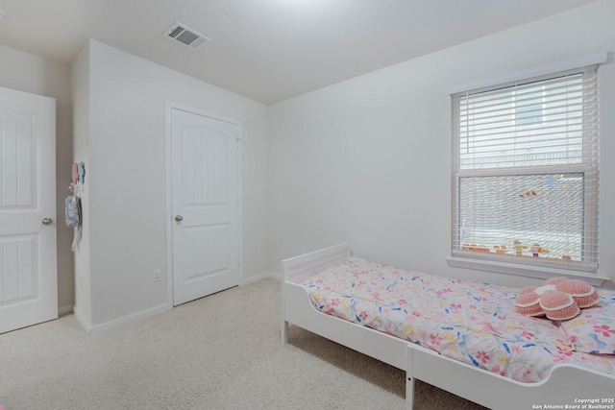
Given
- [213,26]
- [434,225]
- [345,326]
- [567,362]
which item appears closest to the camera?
[567,362]

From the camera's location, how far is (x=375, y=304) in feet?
5.23

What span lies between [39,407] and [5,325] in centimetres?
126

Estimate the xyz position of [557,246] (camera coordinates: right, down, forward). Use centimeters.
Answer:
(174, 29, 184)

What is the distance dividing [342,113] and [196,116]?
154 centimetres

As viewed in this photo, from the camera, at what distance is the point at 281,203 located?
346 cm

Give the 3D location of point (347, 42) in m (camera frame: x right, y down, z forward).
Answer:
(0.32, -1.30, 2.14)

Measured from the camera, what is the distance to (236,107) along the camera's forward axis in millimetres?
3178

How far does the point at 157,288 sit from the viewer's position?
98.4 inches

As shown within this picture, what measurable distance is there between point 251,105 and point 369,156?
1.69 metres

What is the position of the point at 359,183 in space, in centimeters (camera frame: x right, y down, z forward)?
(54, -22, 275)

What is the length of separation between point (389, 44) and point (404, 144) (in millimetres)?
831

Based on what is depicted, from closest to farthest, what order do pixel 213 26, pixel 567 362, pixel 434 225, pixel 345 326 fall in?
1. pixel 567 362
2. pixel 345 326
3. pixel 213 26
4. pixel 434 225

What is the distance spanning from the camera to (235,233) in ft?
10.5

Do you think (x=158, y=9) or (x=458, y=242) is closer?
(x=158, y=9)

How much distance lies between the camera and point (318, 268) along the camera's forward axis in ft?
7.68

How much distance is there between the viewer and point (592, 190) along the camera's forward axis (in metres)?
1.74

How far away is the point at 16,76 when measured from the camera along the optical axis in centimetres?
222

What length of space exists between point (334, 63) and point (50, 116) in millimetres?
2555

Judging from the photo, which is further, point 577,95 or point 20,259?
point 20,259

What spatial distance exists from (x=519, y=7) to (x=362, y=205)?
1824mm

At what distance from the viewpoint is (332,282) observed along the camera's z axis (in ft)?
6.51

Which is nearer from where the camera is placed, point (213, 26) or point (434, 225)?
point (213, 26)
